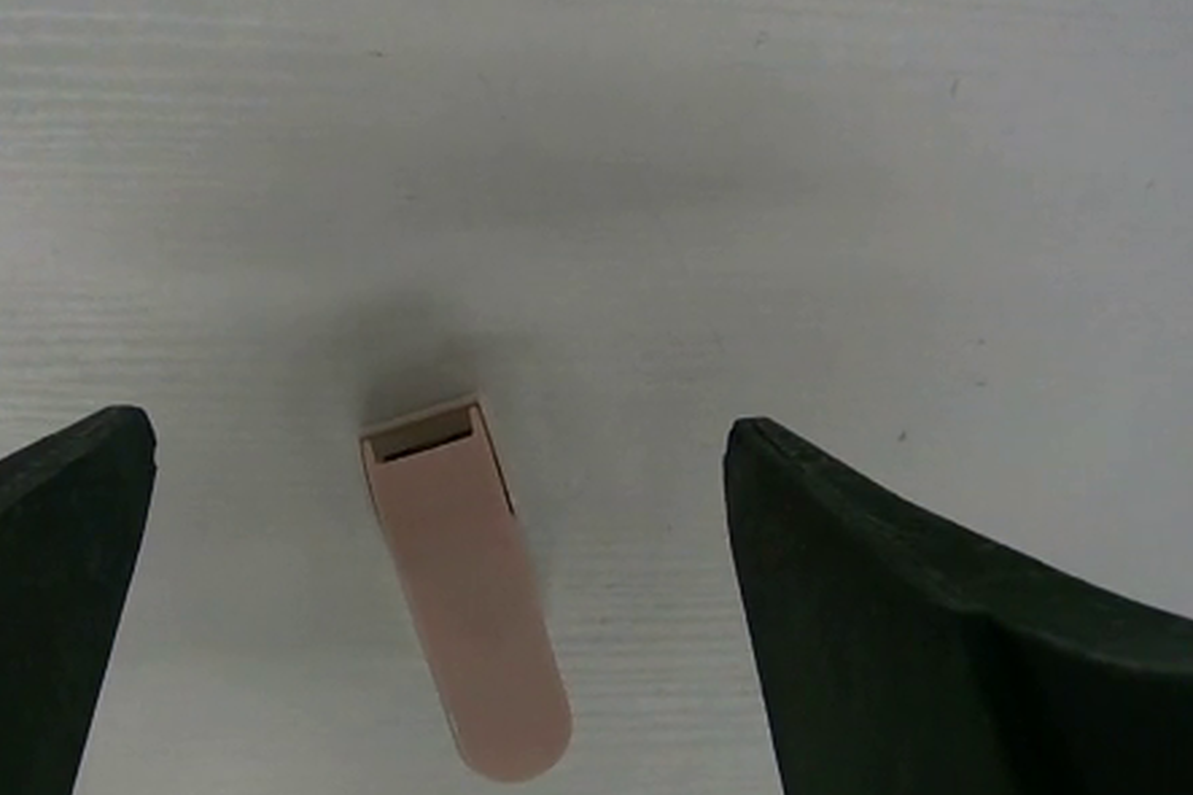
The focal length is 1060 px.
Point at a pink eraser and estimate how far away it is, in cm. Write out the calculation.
Pixel: (432, 464)
Edge pixels: (414, 416), (532, 777)
Apparent span = √((532 - 414)² + (777 - 416)²) = 380 px
Actual span ≈ 6.9 cm
Distance = focal length × actual span / apparent span = 1060 × 6.9 / 380 = 19.2 cm
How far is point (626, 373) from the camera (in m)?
0.210
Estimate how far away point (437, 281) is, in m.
0.197
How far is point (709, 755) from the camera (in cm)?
24.9
